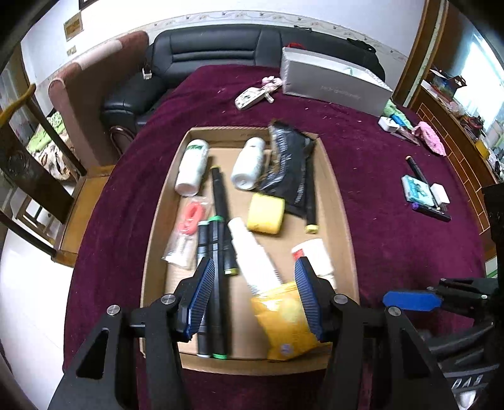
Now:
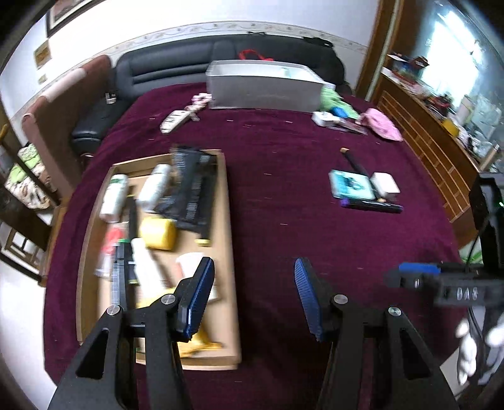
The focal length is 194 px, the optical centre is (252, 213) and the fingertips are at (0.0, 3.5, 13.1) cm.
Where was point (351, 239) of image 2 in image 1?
[421, 240]
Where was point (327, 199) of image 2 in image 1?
[401, 201]
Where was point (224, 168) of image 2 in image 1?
[325, 155]
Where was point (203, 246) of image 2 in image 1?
[312, 233]
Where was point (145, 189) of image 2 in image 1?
[240, 161]
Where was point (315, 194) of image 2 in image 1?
[392, 195]
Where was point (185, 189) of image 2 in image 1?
[292, 169]
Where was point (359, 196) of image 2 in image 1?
[424, 201]
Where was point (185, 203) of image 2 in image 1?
[294, 184]
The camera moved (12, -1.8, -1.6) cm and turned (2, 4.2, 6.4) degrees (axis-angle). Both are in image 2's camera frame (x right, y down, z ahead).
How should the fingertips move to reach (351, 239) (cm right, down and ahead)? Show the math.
In image 1: (421, 240)
Lens distortion: too large to triangulate
Depth by eye ≈ 26.8 cm
Right of the camera ≈ 15.1 cm
Down from the camera ≈ 4.1 cm
From the fingertips = (right, down, depth) - fingertips = (15.1, 4.1, 26.8) - (0.0, 3.5, 13.1) = (15.1, 0.6, 13.7) cm
Would the fingertips close on that exact spot? no
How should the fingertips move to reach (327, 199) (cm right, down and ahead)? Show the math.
In image 1: (401, 201)
Lens distortion: too large to triangulate
Depth by eye ≈ 30.6 cm
Right of the camera ≈ 12.5 cm
Down from the camera ≈ -2.2 cm
From the fingertips = (right, down, depth) - fingertips = (12.5, -2.2, 30.6) - (0.0, 3.5, 13.1) = (12.5, -5.7, 17.5) cm
Would the fingertips close on that exact spot? no
